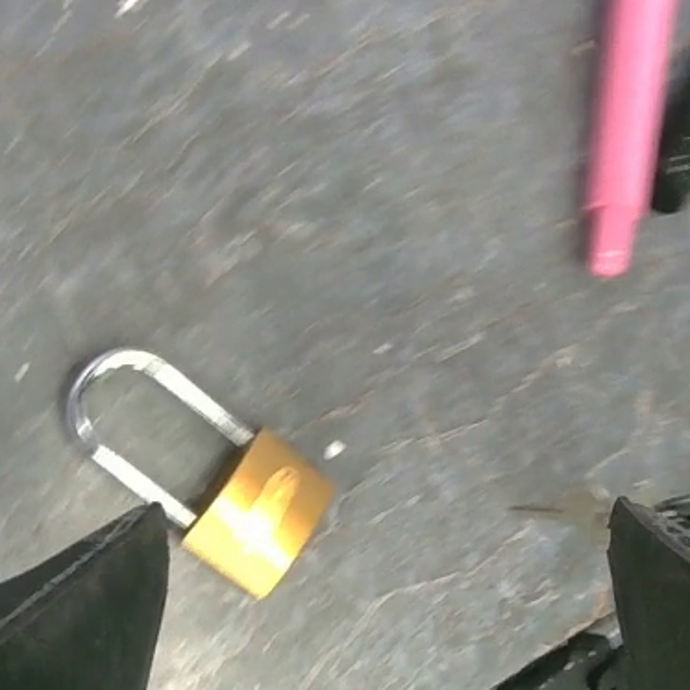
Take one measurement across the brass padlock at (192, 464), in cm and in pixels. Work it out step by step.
Actual span ≈ 11.1 cm
Edge pixels: (75, 382), (303, 542)
Span in the image = √((303 − 75)² + (542 − 382)²) = 279 px
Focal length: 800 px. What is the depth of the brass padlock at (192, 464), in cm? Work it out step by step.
Depth = focal length × actual span / span in the image = 800 × 11.1 / 279 = 31.8 cm
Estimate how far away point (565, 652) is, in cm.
45.7
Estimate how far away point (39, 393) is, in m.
0.30
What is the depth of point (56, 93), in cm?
30.1
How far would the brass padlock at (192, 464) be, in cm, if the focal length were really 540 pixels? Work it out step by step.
Depth = focal length × actual span / span in the image = 540 × 11.1 / 279 = 21.5 cm
